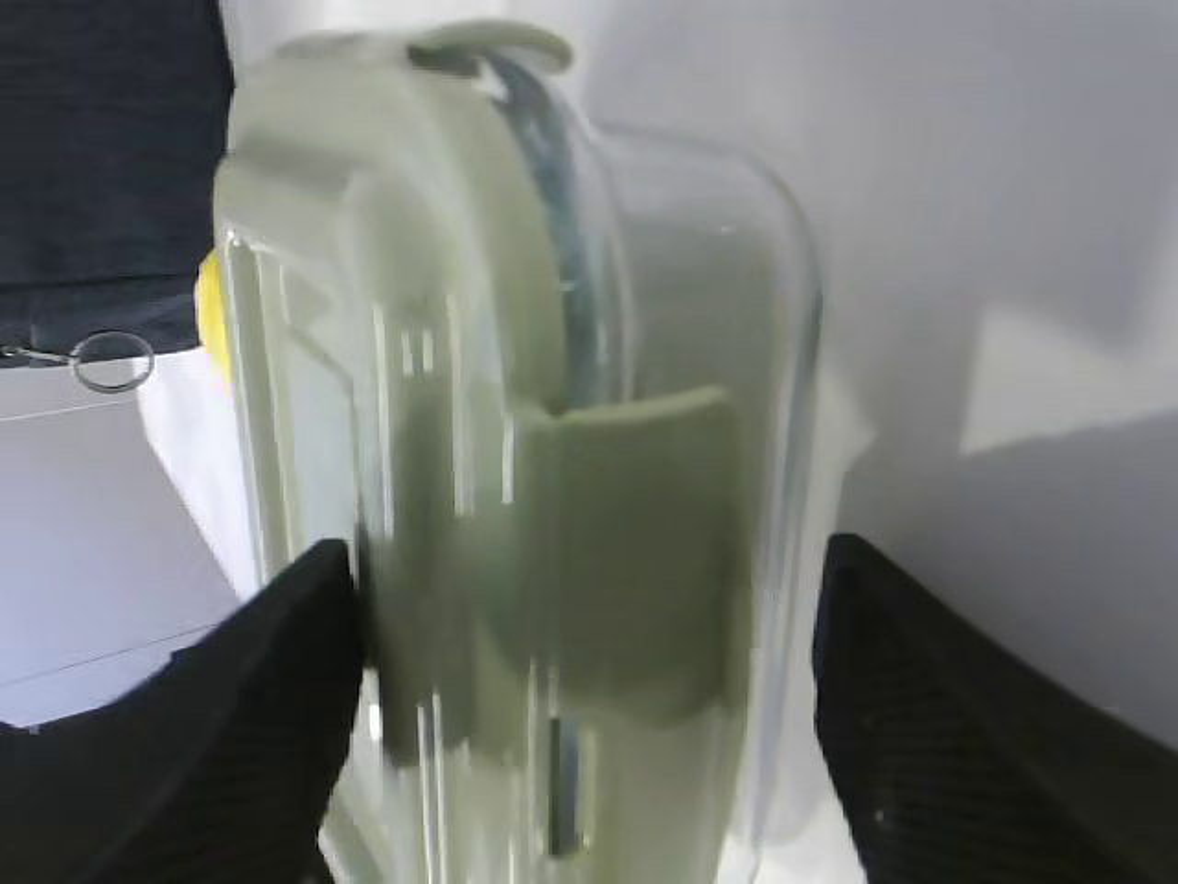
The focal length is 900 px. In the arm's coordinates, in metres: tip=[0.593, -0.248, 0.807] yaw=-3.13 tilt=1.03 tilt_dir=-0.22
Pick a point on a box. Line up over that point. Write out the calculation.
Box: at (534, 551)
Where the gripper would land: (585, 598)
Error right in the picture ~ 0.023 m (measured in the arm's xy plane; from this camera angle, the point appears left of the landing spot)
Error up in the picture ~ 0.020 m
Picture right, in the arm's axes = (cos(yaw), sin(yaw)) = (cos(-3.13), sin(-3.13)) = (-1.000, -0.012)
Picture up, in the arm's axes = (-sin(yaw), cos(yaw)) = (0.012, -1.000)
Move = error right * picture right + error up * picture up = 0.023 * (-1.000, -0.012) + 0.020 * (0.012, -1.000) = (-0.023, -0.020) m
Goal = tip + move = (0.593, -0.248) + (-0.023, -0.020) = (0.570, -0.268) m
Length of the move = sqrt((-0.023)**2 + (-0.020)**2) = 0.030 m
Already lined up (within 0.02 m)? 0.030 >= 0.02, so no
